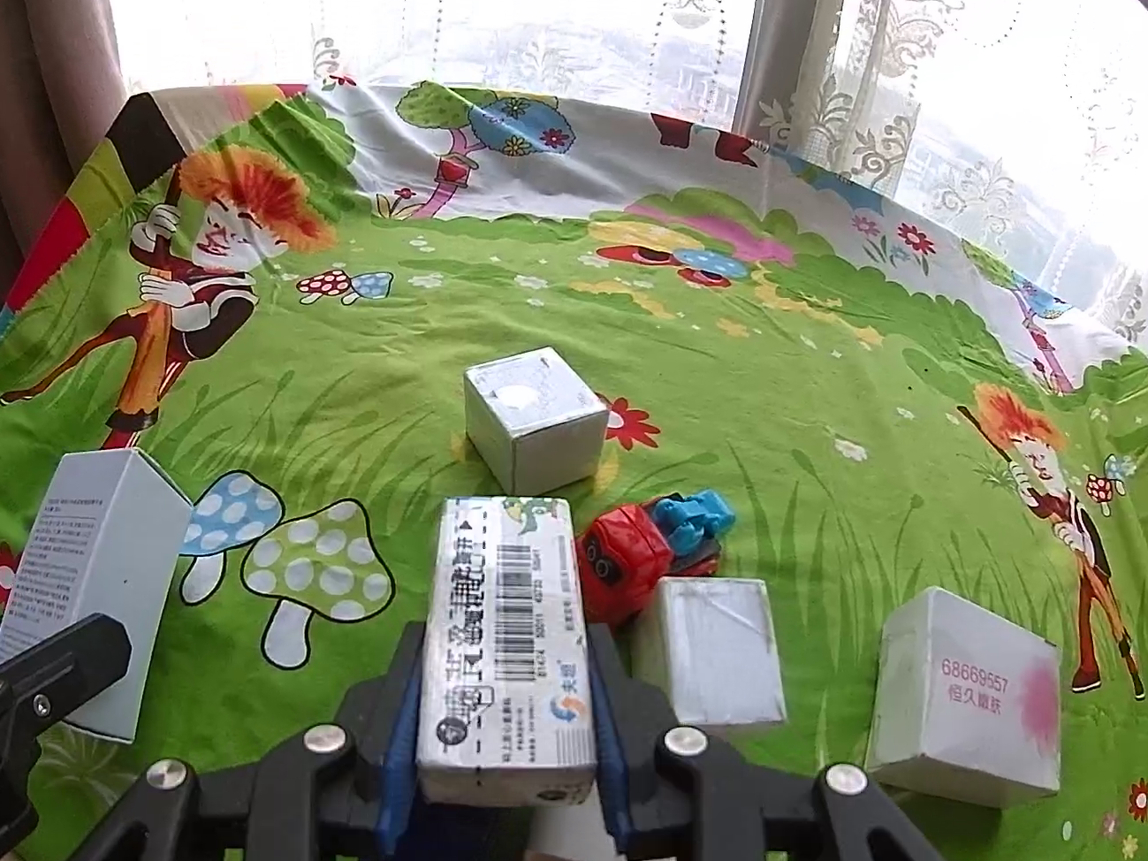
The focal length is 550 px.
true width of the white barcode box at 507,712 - 32 millimetres
